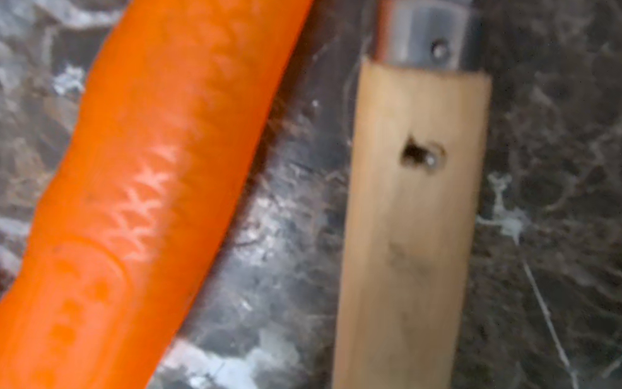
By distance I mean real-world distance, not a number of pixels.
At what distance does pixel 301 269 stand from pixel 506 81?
53 mm

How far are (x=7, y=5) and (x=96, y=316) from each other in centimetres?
5.3

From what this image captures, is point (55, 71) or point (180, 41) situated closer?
point (180, 41)

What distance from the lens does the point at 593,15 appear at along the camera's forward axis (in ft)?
0.213

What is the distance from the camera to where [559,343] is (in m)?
0.084

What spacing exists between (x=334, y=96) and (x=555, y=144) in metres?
0.042

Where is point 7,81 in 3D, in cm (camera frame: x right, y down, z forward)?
(-5.5, -1.9, 9.1)

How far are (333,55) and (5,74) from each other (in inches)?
2.40

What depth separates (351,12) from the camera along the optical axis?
0.074m

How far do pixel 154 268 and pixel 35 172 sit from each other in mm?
36

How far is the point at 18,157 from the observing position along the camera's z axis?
9.5 cm

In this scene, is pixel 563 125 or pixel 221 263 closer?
pixel 563 125

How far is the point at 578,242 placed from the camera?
0.077m

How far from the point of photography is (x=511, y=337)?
0.283 feet

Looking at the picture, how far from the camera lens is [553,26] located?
2.64 inches

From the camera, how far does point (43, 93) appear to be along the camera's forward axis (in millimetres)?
90

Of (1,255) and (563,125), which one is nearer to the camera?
(563,125)

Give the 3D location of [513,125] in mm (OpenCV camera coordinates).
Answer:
(38, -12, 73)

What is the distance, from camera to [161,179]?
0.073 metres

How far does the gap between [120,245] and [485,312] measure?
7.0cm

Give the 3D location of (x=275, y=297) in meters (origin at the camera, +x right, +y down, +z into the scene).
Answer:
(-0.007, 0.021, 0.094)
